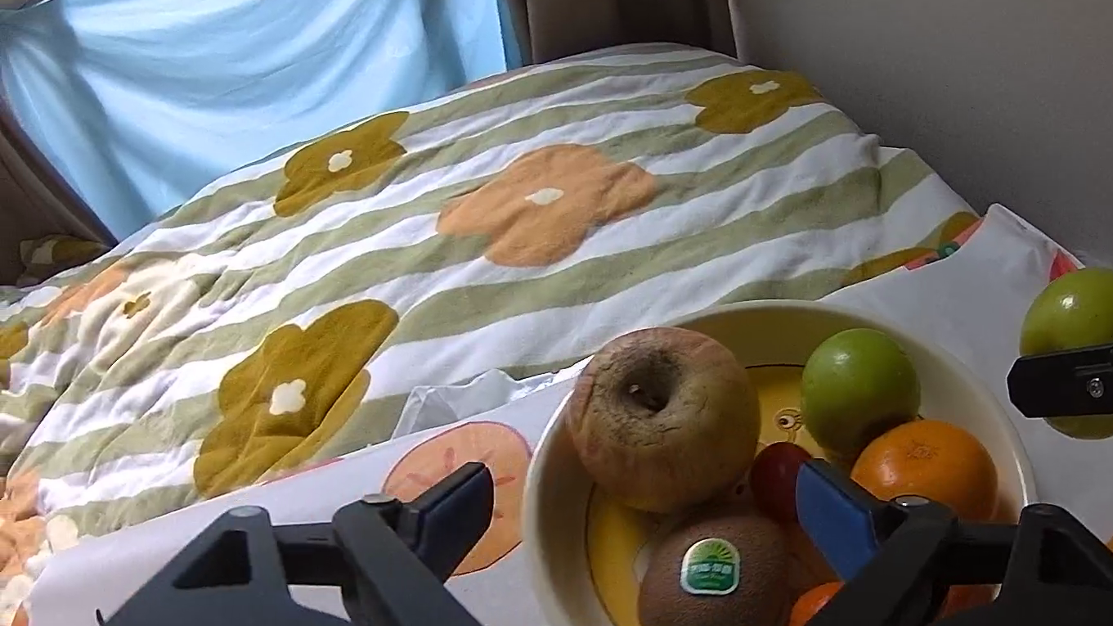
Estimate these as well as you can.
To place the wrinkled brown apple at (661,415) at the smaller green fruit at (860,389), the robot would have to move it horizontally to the right in the image.
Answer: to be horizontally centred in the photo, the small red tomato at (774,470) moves left.
